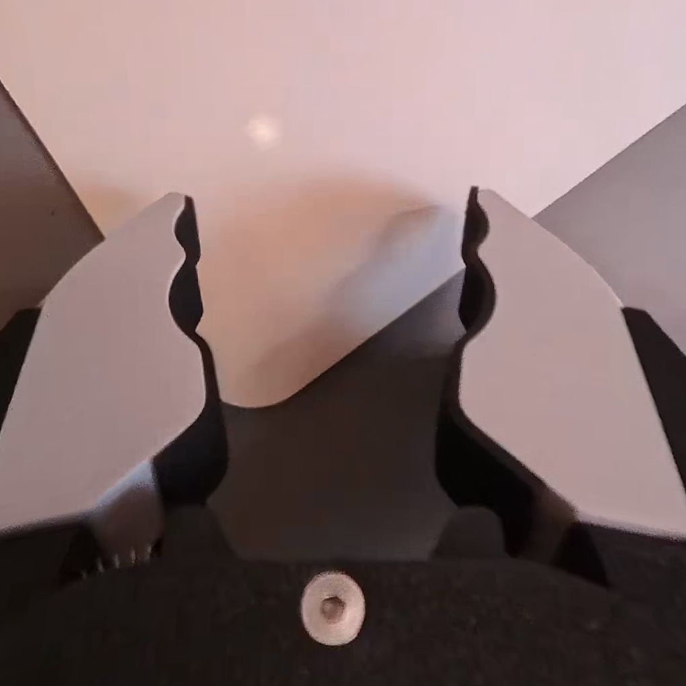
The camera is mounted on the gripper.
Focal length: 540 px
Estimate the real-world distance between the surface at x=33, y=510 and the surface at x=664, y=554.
About 6.9 cm
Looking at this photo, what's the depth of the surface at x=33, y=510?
About 6.6 cm
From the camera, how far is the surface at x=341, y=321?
About 15.7 cm
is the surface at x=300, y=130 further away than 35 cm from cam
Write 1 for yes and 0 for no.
0
